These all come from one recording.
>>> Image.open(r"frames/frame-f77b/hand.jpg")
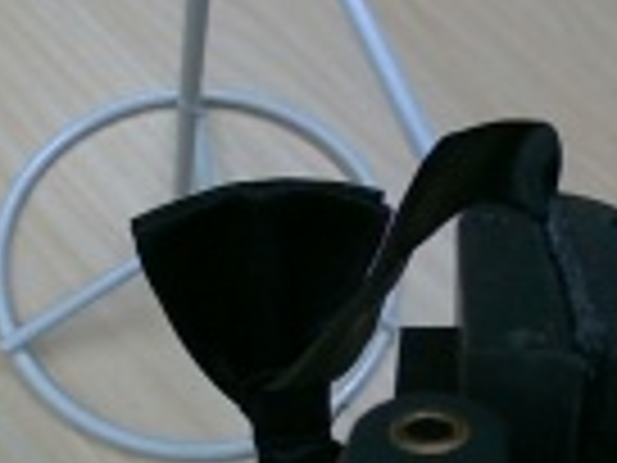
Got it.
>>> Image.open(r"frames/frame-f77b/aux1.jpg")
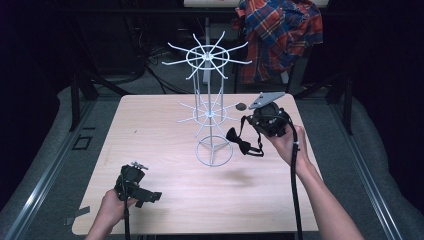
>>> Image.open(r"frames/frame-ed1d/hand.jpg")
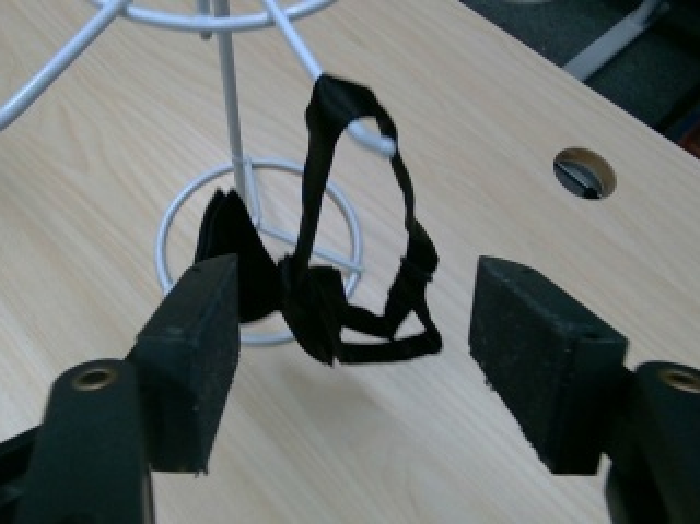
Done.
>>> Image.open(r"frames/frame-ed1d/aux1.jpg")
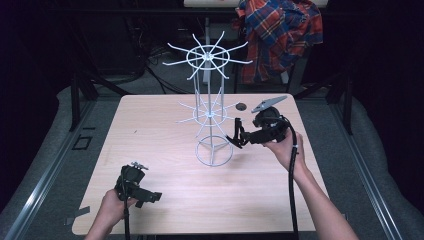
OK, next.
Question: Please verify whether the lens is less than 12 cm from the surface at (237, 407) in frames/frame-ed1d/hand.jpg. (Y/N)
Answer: N

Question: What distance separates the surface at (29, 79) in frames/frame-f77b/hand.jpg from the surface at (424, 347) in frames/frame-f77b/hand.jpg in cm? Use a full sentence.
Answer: The estimated distance from the surface at (424, 347) in frames/frame-f77b/hand.jpg to the surface at (29, 79) in frames/frame-f77b/hand.jpg is 31.1 cm.

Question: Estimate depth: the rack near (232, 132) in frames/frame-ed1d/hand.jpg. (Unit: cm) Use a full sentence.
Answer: The depth of the rack near (232, 132) in frames/frame-ed1d/hand.jpg is 22.2 cm.

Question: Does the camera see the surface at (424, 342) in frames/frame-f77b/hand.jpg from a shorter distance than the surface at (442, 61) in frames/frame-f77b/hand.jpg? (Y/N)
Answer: Y

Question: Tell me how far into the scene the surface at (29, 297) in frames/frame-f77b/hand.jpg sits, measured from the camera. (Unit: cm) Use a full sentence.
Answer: Along the camera's viewing axis, the surface at (29, 297) in frames/frame-f77b/hand.jpg is 34.0 cm out.

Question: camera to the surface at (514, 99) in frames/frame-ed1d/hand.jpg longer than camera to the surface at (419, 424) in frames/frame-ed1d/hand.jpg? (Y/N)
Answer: Y

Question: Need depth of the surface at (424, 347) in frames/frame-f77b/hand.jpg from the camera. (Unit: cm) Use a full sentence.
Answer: The surface at (424, 347) in frames/frame-f77b/hand.jpg is at a depth of 9.4 cm.

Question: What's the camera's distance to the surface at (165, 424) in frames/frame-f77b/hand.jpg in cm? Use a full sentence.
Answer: From the lens, the surface at (165, 424) in frames/frame-f77b/hand.jpg is about 32.4 cm away.

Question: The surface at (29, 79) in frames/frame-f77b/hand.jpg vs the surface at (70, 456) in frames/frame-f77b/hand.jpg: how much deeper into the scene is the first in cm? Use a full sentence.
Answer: Subtracting the depth of the surface at (70, 456) in frames/frame-f77b/hand.jpg from that of the surface at (29, 79) in frames/frame-f77b/hand.jpg gives 6.1 cm.

